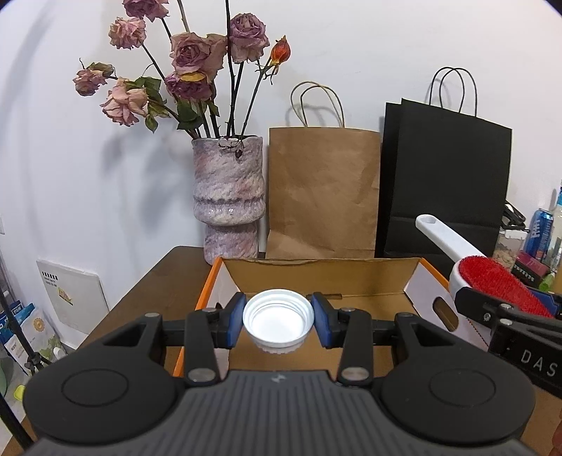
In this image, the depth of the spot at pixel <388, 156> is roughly 0.424 metres.
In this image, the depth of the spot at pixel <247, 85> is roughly 0.459 metres.
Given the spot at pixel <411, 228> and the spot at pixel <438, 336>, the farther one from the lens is the spot at pixel <411, 228>.
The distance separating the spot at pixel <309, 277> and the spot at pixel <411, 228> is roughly 0.197 metres.
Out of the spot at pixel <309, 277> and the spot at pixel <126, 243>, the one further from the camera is the spot at pixel <126, 243>.
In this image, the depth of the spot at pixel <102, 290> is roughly 0.716 metres.
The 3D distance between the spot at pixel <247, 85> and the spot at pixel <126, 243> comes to 0.511 metres.
